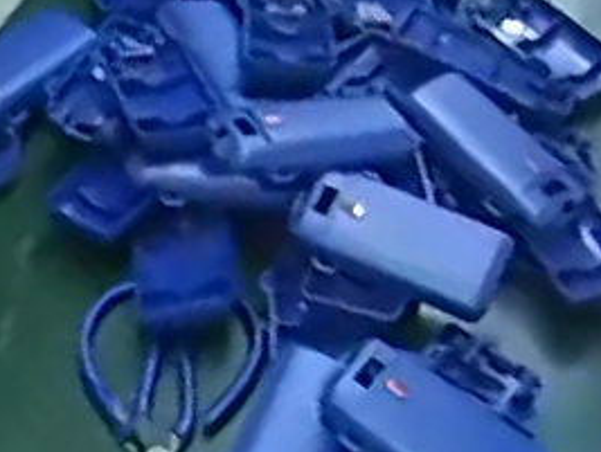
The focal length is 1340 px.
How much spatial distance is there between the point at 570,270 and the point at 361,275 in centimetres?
9.7

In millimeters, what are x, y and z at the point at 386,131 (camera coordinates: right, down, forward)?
(39, -43, 614)

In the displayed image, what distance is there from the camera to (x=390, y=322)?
0.58 meters

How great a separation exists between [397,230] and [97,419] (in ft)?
0.50

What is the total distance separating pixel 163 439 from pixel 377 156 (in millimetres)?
158

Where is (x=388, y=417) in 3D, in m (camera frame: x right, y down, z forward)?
(0.034, 0.075, 0.534)

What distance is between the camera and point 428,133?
0.63 m

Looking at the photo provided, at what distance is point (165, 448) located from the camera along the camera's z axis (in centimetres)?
56.0

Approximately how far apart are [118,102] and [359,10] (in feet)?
0.50

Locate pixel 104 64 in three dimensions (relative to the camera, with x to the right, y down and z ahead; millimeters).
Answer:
(-97, -80, 656)

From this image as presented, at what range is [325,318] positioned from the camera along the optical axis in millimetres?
590

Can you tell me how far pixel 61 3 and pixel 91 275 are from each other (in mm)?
190

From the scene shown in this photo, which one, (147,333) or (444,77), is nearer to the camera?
(147,333)

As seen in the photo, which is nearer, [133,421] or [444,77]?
[133,421]

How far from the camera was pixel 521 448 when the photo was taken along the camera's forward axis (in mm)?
544

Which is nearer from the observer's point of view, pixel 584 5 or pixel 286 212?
pixel 286 212

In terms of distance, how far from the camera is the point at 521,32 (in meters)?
0.73

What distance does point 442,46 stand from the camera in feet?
2.25

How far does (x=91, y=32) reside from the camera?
68.5cm

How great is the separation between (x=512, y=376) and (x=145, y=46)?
0.24 metres

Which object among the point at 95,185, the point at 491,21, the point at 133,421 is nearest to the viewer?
the point at 133,421

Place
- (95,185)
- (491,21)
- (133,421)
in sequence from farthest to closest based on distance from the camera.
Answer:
(491,21) > (95,185) > (133,421)

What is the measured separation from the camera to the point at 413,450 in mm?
529
